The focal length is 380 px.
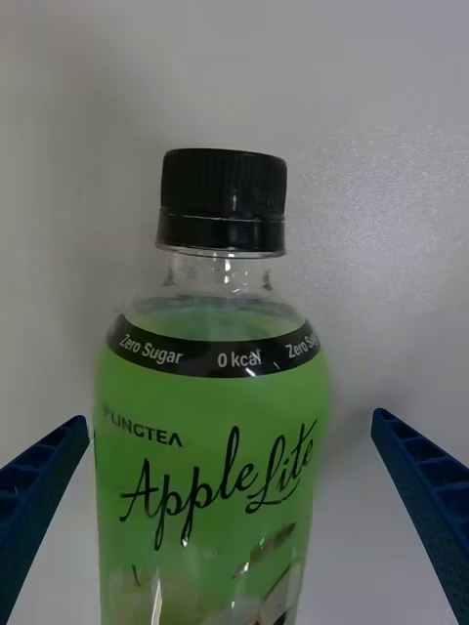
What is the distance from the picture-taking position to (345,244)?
0.125 meters

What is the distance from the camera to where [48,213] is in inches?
4.90

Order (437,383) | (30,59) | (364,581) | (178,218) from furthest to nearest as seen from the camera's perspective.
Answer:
(364,581) > (437,383) > (30,59) > (178,218)

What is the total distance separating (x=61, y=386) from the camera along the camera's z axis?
142 mm

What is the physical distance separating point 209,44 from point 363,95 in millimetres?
47

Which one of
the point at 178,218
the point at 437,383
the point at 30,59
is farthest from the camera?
the point at 437,383

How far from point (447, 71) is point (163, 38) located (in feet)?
0.267

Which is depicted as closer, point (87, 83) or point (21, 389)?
point (87, 83)

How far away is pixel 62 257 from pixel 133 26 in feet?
0.236

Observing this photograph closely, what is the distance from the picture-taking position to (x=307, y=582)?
166 millimetres

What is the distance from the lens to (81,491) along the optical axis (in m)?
0.159

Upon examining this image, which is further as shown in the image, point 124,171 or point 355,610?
point 355,610

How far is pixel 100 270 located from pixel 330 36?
9.9 centimetres

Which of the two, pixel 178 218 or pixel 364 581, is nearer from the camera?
pixel 178 218

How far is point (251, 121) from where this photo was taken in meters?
0.115

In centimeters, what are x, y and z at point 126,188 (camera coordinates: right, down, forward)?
(-3.4, -4.0, 12.1)

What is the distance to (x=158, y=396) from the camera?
81 millimetres

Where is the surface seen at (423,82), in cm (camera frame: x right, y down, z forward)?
(5.5, -6.7, 10.9)

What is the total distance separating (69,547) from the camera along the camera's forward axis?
0.166 m

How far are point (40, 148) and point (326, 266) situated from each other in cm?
9.8

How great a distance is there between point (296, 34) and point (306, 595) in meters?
0.212

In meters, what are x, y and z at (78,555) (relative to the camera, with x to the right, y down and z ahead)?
(-0.068, 0.105, 0.166)

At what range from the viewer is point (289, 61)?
110 mm
